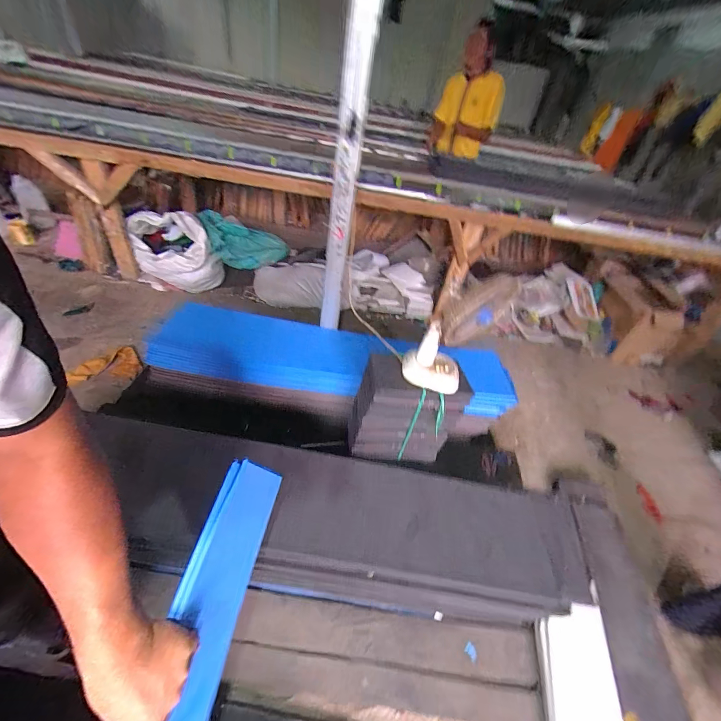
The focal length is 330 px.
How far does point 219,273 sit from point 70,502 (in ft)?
5.718

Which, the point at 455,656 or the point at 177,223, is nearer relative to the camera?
the point at 455,656

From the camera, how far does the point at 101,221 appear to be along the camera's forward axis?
1633 mm

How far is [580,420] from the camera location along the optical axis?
1664 mm

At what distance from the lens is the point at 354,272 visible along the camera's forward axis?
209.8cm

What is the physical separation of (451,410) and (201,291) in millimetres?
1605

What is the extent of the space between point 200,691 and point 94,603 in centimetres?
30.3

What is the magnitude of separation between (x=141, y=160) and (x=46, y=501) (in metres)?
1.618

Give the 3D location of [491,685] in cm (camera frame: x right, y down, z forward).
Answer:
(34.9, 86.7, 88.9)

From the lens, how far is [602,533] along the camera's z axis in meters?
1.240

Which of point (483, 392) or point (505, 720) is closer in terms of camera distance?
point (505, 720)

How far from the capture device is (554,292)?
2.181 m

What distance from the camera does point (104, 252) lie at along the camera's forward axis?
1792 mm

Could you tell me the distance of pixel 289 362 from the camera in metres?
1.277

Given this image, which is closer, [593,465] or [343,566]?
[343,566]

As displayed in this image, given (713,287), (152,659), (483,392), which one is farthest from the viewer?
(713,287)

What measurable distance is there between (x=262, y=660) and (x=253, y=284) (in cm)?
171.0

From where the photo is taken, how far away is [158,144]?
1434 mm

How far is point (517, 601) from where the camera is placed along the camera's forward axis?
860mm

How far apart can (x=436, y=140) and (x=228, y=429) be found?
2.150m

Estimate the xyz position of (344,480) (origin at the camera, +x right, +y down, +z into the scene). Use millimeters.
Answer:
(-46, 350, 972)

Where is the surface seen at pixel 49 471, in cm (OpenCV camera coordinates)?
(-29.8, 10.7, 31.9)

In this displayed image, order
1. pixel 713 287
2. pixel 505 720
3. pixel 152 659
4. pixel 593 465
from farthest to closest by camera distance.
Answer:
pixel 713 287
pixel 593 465
pixel 505 720
pixel 152 659
